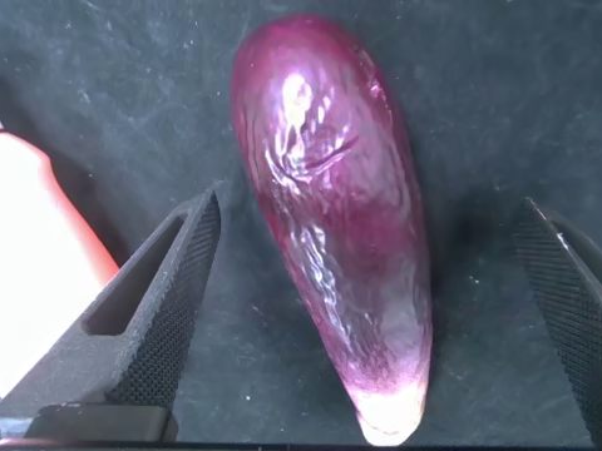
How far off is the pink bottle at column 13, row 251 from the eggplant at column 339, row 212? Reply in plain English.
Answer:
It comes to 9.5 cm.
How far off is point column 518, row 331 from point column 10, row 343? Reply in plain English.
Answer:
It comes to 17.8 cm.
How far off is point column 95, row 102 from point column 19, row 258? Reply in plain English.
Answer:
It comes to 5.1 cm.
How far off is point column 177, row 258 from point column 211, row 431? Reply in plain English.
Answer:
It comes to 12.2 cm.
